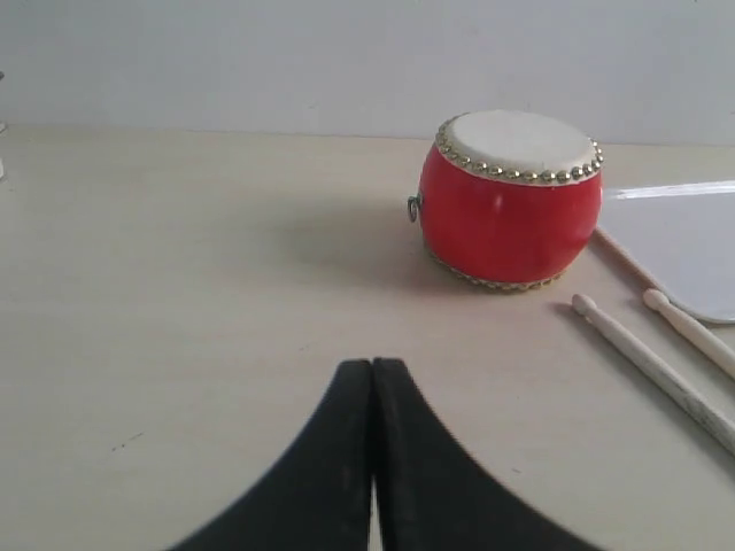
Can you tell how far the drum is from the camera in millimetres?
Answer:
384 mm
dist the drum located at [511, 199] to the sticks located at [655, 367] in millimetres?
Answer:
144 mm
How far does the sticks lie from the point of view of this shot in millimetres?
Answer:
373 mm
